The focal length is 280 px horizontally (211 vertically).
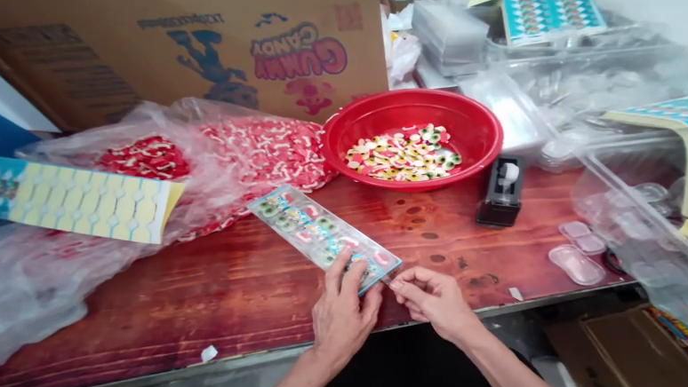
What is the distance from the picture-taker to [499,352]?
0.226 meters

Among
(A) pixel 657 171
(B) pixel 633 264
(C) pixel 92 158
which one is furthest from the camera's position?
(C) pixel 92 158

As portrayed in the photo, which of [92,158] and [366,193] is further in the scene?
[92,158]

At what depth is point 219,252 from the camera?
49.1 centimetres

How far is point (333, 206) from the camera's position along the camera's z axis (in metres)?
0.538

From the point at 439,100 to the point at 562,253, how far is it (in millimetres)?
403

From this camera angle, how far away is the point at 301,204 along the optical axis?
46.4 centimetres

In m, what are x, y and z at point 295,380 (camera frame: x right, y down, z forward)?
(-0.052, 0.259, 0.271)

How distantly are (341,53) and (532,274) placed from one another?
0.608 m

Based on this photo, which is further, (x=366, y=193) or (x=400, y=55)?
(x=400, y=55)

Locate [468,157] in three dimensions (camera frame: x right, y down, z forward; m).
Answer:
(0.237, -0.092, 0.514)

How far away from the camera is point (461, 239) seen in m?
0.416

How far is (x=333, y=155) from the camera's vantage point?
50.4 centimetres

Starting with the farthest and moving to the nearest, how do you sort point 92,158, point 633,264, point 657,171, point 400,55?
point 400,55 > point 92,158 > point 657,171 > point 633,264

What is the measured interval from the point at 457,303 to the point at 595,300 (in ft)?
2.736

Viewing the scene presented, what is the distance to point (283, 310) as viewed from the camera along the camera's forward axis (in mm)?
392

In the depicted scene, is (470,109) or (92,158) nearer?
(470,109)

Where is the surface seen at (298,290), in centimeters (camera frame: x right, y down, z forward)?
(-6.8, 19.2, 41.3)

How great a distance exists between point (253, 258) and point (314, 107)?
44.2cm

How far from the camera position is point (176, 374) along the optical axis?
69.0 centimetres

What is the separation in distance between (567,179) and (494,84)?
0.322 meters

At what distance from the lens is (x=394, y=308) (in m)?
0.392

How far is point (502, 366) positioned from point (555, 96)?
655mm
